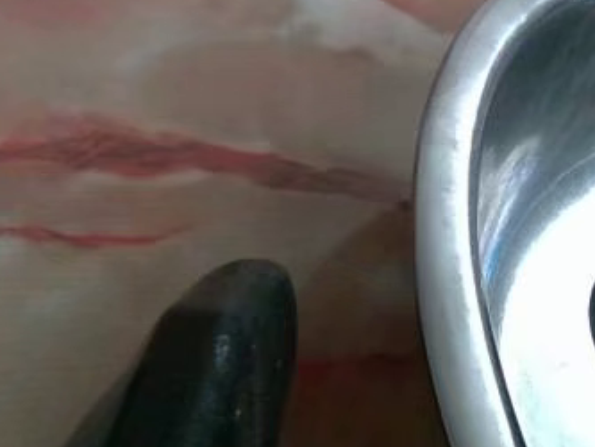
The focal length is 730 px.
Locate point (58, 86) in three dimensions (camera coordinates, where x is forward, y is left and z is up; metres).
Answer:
(0.145, 0.045, 0.026)

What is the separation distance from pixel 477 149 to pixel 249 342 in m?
0.044

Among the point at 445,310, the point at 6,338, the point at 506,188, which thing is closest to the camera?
the point at 445,310

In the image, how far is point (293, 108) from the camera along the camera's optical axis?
15.6 cm

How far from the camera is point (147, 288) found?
126 mm

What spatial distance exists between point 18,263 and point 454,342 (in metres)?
0.077

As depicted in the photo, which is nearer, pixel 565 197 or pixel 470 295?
pixel 470 295

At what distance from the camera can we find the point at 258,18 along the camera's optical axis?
0.167 metres

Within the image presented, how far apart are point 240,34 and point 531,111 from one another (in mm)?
67

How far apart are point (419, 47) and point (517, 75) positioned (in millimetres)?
59

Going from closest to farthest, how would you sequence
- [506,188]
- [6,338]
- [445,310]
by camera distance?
[445,310]
[6,338]
[506,188]

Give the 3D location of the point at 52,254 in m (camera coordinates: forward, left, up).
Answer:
(0.126, 0.040, -0.005)

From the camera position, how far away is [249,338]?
77 millimetres

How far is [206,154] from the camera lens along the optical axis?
0.144m

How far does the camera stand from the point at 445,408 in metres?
0.077

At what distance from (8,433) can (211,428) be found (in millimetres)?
56

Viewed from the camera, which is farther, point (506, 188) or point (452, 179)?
point (506, 188)

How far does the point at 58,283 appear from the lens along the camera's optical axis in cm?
12.3

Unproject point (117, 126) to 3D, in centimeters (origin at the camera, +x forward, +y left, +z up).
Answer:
(14.3, 3.4, 1.8)

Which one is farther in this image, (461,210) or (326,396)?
(326,396)

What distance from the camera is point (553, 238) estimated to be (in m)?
0.147

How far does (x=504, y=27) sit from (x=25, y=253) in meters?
0.086

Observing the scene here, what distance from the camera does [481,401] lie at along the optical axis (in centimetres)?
7.5
